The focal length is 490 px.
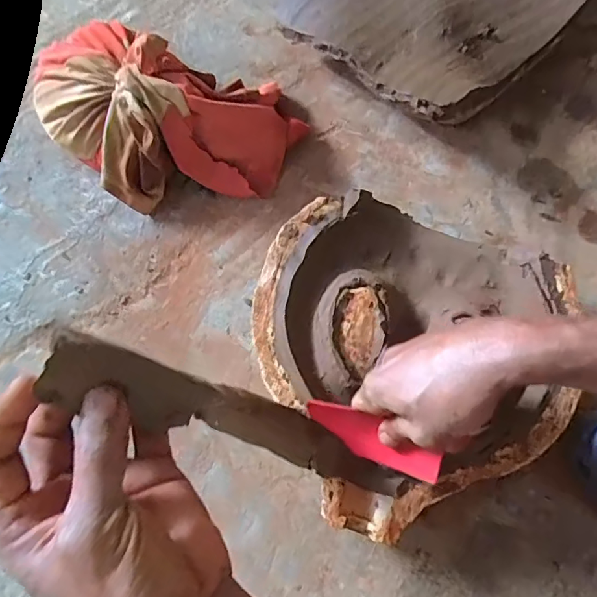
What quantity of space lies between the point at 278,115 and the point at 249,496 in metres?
0.39

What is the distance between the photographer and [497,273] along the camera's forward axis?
45.5 centimetres

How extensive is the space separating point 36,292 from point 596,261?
574 millimetres

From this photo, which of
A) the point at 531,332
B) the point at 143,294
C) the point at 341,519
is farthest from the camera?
the point at 143,294

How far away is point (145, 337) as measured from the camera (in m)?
0.49

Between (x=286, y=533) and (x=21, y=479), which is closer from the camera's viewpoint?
(x=21, y=479)

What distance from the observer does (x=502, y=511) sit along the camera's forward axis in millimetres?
446

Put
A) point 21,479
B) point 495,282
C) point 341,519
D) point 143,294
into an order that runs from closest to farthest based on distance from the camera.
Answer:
point 21,479, point 341,519, point 495,282, point 143,294

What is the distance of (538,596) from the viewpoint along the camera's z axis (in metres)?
0.43

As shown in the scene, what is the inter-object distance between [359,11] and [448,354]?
1.295 feet

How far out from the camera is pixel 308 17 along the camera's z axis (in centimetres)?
52.1

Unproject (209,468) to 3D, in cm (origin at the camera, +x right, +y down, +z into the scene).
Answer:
(-8.2, 15.7, 45.4)

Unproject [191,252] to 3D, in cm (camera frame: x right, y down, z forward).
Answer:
(-11.3, -4.8, 52.0)

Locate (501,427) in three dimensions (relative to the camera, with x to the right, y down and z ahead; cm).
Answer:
(17.0, 10.8, 41.2)

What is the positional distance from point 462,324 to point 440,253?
6.04 inches

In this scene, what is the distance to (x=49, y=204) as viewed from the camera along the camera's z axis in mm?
527

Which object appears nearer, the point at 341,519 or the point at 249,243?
the point at 341,519

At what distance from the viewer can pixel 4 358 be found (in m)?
0.49

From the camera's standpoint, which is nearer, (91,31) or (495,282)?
(495,282)

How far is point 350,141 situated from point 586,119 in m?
0.27

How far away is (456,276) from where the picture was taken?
1.531ft

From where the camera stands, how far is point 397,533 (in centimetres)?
39.5

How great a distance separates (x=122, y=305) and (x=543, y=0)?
1.796 feet
